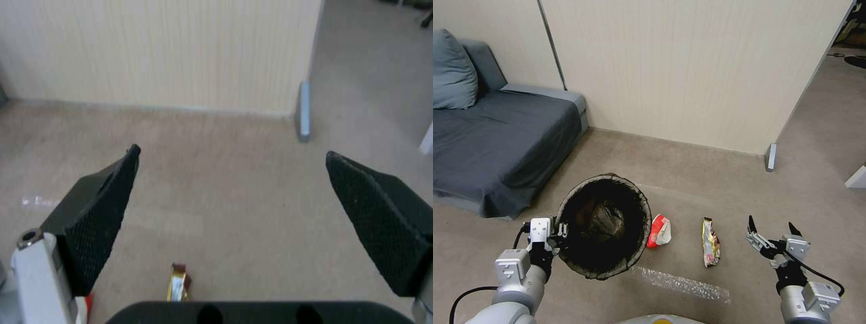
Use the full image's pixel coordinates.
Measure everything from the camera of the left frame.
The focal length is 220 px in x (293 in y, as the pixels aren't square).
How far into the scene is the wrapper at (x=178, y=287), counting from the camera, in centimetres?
About 41.7 cm.

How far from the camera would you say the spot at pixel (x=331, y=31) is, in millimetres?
About 1650 mm.

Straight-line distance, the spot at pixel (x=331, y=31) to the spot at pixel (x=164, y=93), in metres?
About 1.416 m.

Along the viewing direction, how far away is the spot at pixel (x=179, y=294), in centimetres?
About 40.8 cm.

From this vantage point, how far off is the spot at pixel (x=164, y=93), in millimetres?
About 884 mm.

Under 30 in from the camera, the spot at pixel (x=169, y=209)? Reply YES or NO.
YES.

